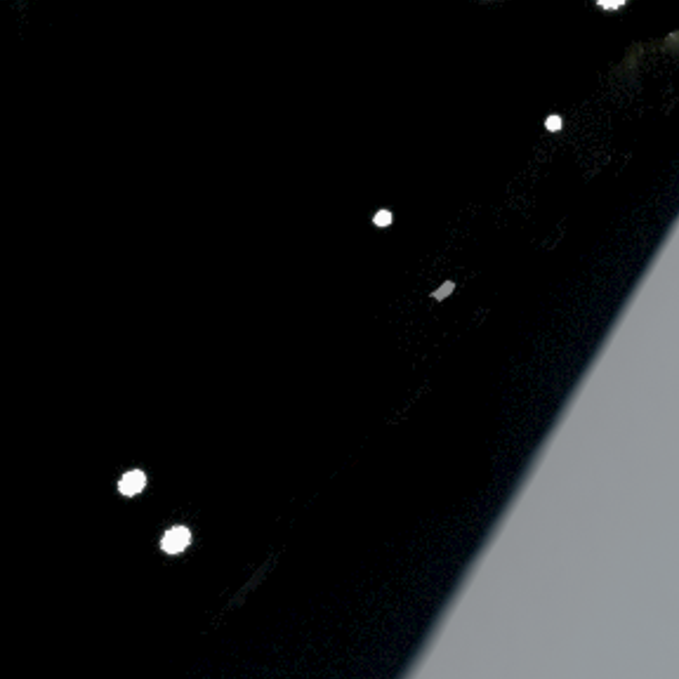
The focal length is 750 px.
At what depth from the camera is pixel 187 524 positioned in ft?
11.3

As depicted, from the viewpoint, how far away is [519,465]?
553 centimetres

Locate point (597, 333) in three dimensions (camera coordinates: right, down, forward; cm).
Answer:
(220, -9, 635)

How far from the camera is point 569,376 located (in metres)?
6.08

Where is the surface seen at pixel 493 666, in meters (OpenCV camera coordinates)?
(0.87, 1.76, 4.45)

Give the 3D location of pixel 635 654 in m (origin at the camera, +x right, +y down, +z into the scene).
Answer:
(1.57, 1.61, 4.19)

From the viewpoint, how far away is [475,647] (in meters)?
4.59

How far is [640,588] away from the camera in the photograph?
14.6ft

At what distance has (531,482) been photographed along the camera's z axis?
17.7ft

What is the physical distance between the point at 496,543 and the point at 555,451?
850mm

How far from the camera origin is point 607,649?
14.0 feet

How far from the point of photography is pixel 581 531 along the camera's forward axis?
4898 mm

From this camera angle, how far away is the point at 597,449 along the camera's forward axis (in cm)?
537
